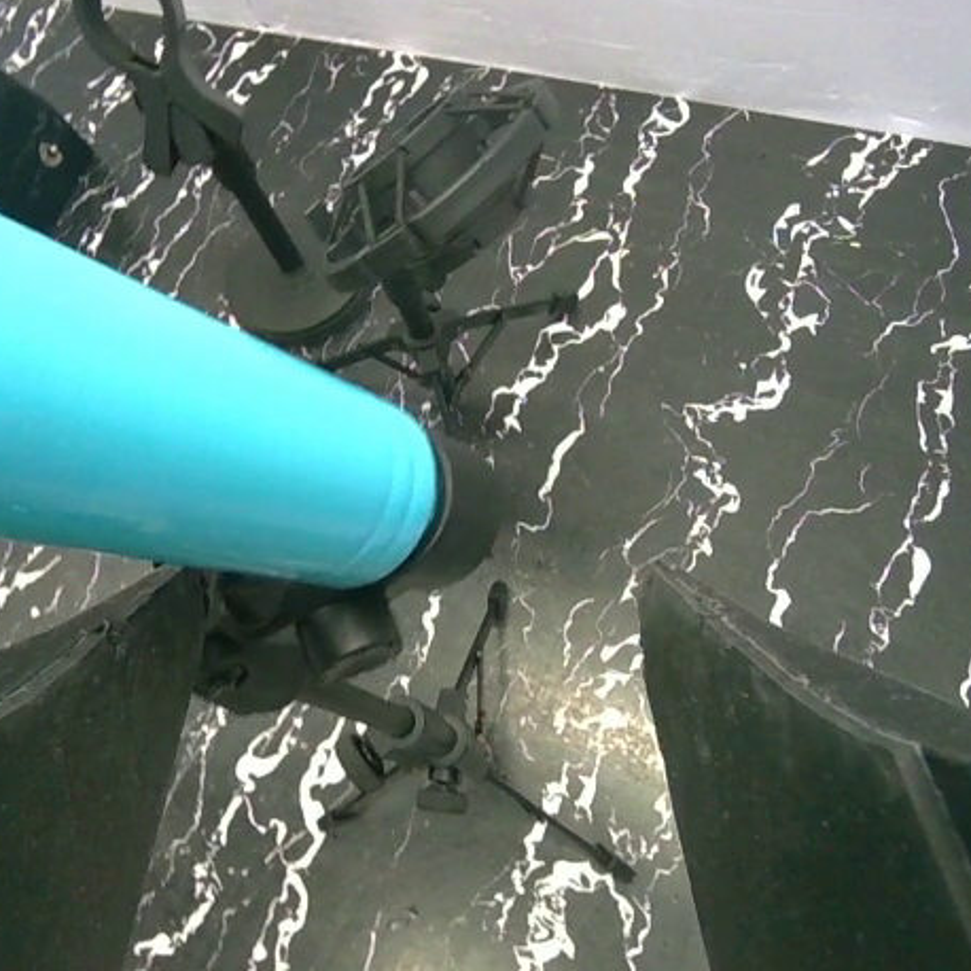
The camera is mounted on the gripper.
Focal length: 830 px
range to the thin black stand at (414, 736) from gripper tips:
0.199 m
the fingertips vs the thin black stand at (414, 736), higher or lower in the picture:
higher
